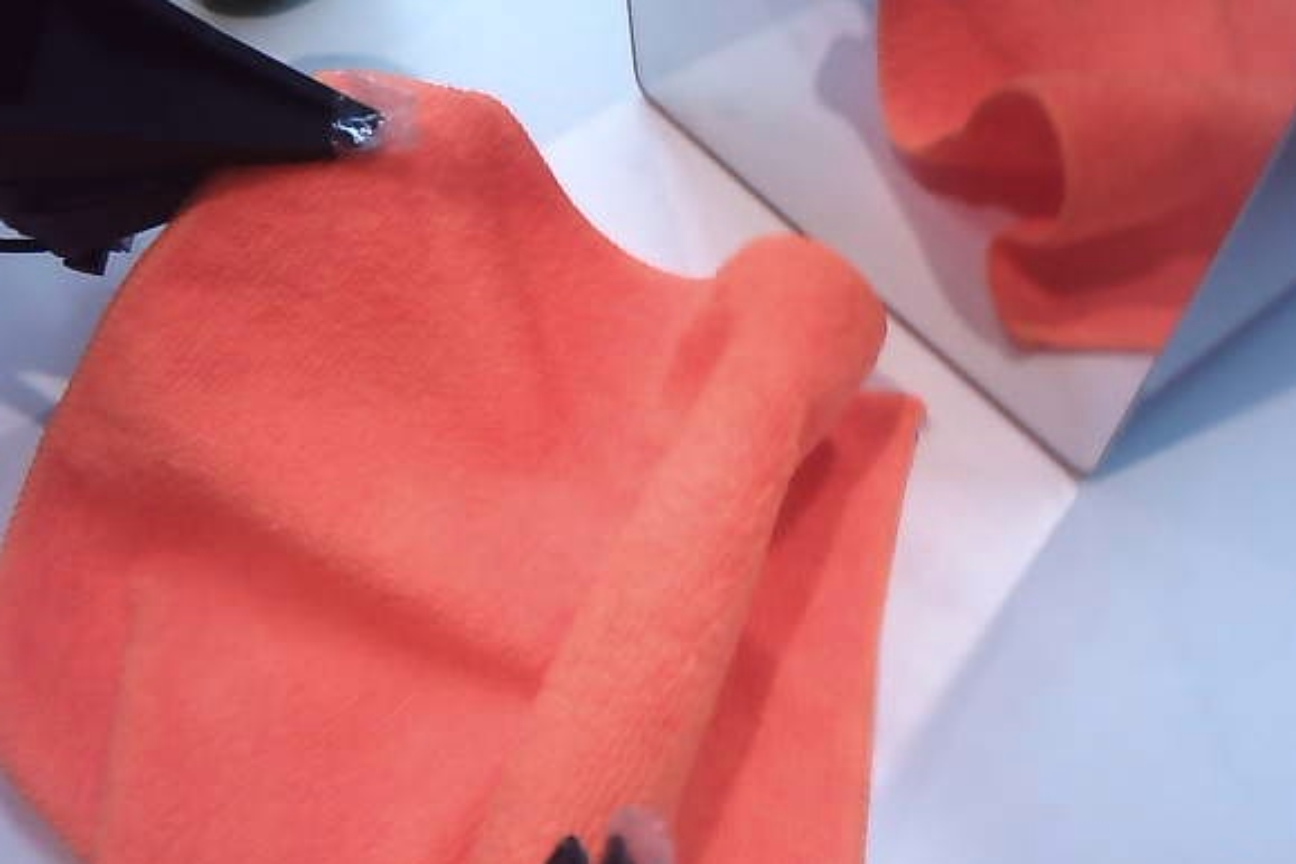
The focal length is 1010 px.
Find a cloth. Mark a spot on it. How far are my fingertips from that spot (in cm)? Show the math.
Where the fingertips would meet: pixel (598, 856), depth ≈ 9.6 cm
Cloth: pixel (448, 531), depth ≈ 25.0 cm
Forward = object depth - fingertip depth = 25.0 - 9.6 = 15.4 cm
Right of the fingertips ≈ -5.1 cm
Down from the fingertips ≈ -2.0 cm
Distance = sqrt(forward^2 + right^2 + down^2) = sqrt(15.4^2 + (-5.1)^2 + (-2.0)^2) = 16.3 cm
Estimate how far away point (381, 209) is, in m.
0.245
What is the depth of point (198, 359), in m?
0.247
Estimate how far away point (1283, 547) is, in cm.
24.7
